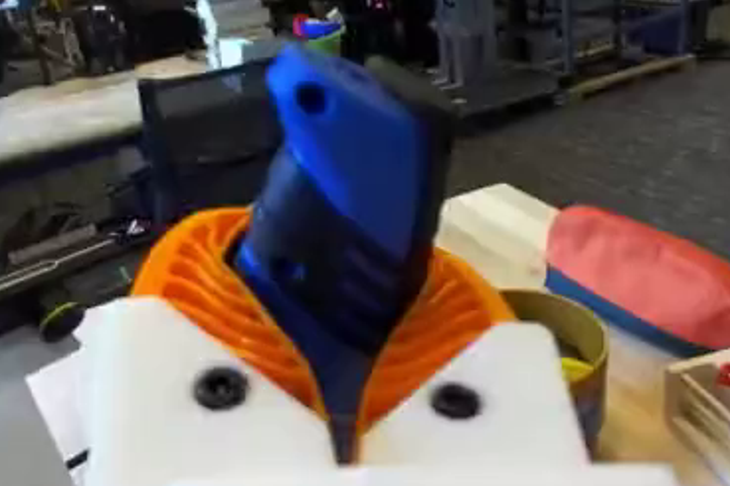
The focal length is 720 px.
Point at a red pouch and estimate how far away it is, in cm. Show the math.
Pixel: (661, 287)
Edges: (635, 334), (681, 238)
Apparent size = √((681 − 635)² + (334 − 238)²) = 106 px
Physical size ≈ 10.1 cm
Depth = focal length × physical size / apparent size = 720 × 10.1 / 106 = 68.6 cm
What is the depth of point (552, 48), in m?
4.570
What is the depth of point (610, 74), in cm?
443.2
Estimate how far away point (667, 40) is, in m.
4.698
